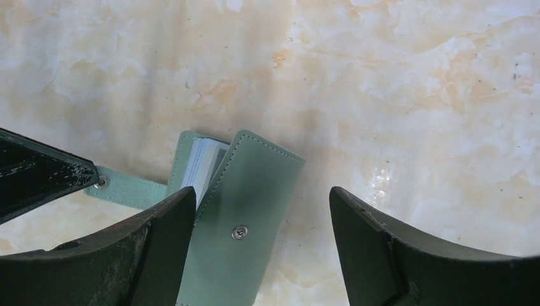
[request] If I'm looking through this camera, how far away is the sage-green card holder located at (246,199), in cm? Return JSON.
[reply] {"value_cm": 14.7}
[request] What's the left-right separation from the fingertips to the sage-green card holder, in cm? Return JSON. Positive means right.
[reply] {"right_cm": -0.9}
